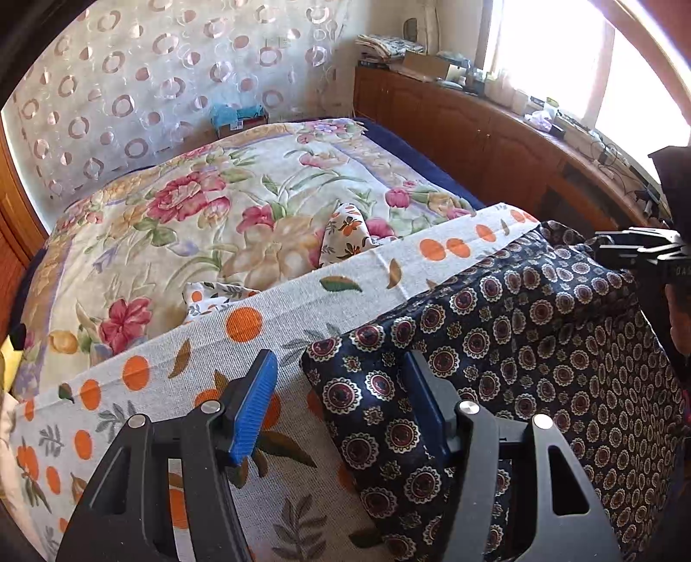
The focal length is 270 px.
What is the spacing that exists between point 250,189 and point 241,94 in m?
1.128

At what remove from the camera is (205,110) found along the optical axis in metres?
1.174

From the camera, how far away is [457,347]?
115 mm

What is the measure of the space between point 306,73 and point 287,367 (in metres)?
1.817

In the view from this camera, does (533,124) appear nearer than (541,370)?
No

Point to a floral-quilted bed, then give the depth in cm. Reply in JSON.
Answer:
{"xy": [216, 225], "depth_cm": 56.2}

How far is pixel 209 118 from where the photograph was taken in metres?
1.226

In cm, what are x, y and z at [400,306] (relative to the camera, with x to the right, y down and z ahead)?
(3.3, 0.9, 14.1)

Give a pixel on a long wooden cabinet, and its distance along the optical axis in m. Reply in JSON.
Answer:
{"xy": [474, 134], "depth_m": 0.996}

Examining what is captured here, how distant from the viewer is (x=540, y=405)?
0.101m

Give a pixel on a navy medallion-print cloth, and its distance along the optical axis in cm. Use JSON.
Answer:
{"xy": [518, 346], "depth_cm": 11.9}

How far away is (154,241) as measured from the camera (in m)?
0.529

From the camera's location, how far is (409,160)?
821 millimetres

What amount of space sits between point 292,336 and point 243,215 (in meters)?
0.533

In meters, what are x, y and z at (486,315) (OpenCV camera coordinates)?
(0.076, 0.013, 0.121)

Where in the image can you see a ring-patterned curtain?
[150,86]

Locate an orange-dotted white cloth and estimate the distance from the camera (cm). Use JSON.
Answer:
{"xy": [242, 328], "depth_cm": 13.4}

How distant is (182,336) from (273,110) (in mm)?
1725

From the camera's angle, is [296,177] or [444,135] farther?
[444,135]

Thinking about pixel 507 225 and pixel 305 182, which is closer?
pixel 507 225

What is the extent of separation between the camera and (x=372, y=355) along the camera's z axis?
106mm

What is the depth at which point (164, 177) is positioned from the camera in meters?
0.713
